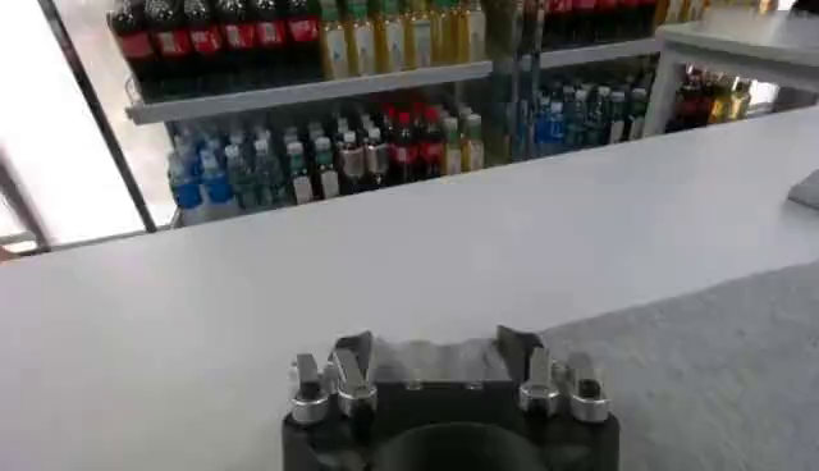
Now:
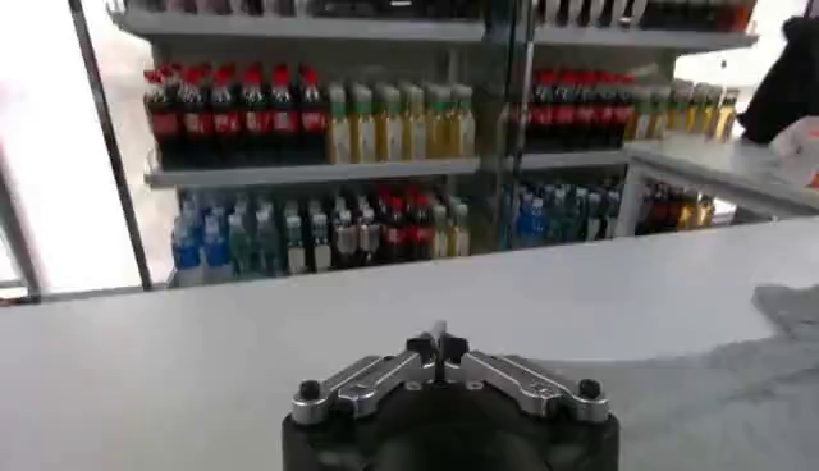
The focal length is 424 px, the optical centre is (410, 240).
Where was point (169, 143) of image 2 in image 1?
[146, 70]
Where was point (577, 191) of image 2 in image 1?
[599, 90]
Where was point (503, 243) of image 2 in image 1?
[520, 153]
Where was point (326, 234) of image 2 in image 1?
[331, 159]
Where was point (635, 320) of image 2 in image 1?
[721, 228]
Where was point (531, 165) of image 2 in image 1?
[550, 64]
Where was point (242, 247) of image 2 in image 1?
[244, 180]
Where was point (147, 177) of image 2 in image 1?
[129, 111]
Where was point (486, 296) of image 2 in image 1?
[537, 212]
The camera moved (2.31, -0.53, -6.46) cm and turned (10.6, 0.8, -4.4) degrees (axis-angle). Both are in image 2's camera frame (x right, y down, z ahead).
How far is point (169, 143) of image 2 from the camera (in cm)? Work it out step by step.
Same point in image 1: (146, 70)
Lens distortion: small
Without the rotation = (146, 70) rotated by (-10.6, -0.8, 4.4) degrees = (164, 136)
Disparity in y = 136 - 143 = -7 px, too small to triangulate
Estimated depth ≈ 105.1 cm
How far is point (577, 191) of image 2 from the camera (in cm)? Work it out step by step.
Same point in image 1: (599, 90)
Lens distortion: small
Without the rotation = (599, 90) rotated by (-10.6, -0.8, 4.4) degrees = (592, 188)
Disparity in x = 592 - 577 = 15 px
Pixels from centre = 592 - 410 = 182 px
Depth = (focal length * move right - pixels from centre * move ahead) / disparity = (424 * 2.31 - 182 * (-6.46)) / 15 = (979.44 - (-1175.72)) / 15 = 2155.16 / 15 = 143.7 cm
